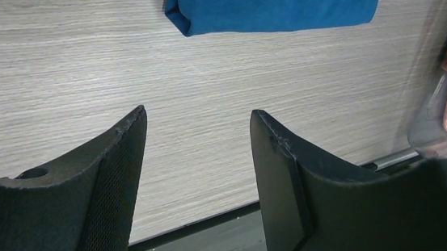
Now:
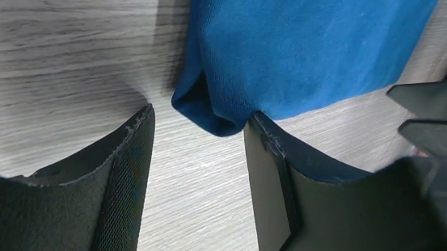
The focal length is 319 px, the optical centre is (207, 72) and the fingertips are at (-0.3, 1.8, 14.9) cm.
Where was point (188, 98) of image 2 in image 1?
[173, 10]
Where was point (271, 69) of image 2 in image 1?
out of view
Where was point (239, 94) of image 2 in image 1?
[199, 2]
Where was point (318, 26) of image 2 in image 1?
out of view
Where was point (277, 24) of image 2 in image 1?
out of view
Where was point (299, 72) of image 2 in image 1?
out of view
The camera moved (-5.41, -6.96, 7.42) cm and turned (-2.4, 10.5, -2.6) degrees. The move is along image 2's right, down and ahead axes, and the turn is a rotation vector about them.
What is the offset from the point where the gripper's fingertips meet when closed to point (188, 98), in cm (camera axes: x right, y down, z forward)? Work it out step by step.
Same point in image 1: (173, 10)
Lens distortion: small
Corrected for the turn = (173, 10) rotated by (2.4, -10.5, 2.6) degrees = (115, -10)
Shift in y = -10 − 98 = -108 px
Pixels from centre = -10 − 72 = -82 px
Depth = (focal length × move down − pixels from centre × move ahead) / shift = (319 × (-6.96) − (-82) × 7.42) / (-108) = (-2220.24 − (-608.44)) / (-108) = -1611.8 / (-108) = 14.9 cm
Right of the camera = (x − centre x) × depth / focal length = (188 − 207) × 14.9 / 319 = -0.9 cm
Down from the camera = (y − centre y) × depth / focal length = (98 − 72) × 14.9 / 319 = 1.2 cm
From the fingertips = (right, down, depth) − fingertips = (-0.9, 1.2, 14.9) − (-0.3, 1.8, 14.9) = (-0.6, -0.6, 0.0) cm
Between the fingers? yes
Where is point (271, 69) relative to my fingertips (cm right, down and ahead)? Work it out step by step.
Same point in image 1: out of view, so can't triangulate
Depth by eye ≈ 16.6 cm
Right of the camera = (x − centre x) × depth / focal length = (271 − 207) × 16.6 / 319 = 3.3 cm
Down from the camera = (y − centre y) × depth / focal length = (69 − 72) × 16.6 / 319 = -0.2 cm
From the fingertips = (right, down, depth) − fingertips = (3.3, -0.2, 16.6) − (-0.3, 1.8, 14.9) = (3.6, -2.0, 1.7) cm
Between the fingers? no
